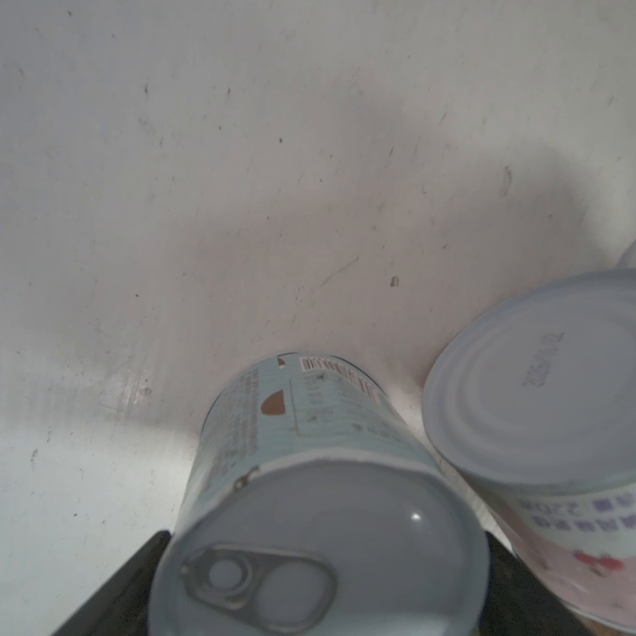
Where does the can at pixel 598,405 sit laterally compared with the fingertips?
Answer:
Right 7 cm.
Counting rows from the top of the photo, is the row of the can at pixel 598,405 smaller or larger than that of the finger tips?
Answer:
Smaller.
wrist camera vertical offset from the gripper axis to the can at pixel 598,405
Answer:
Up 4 cm.
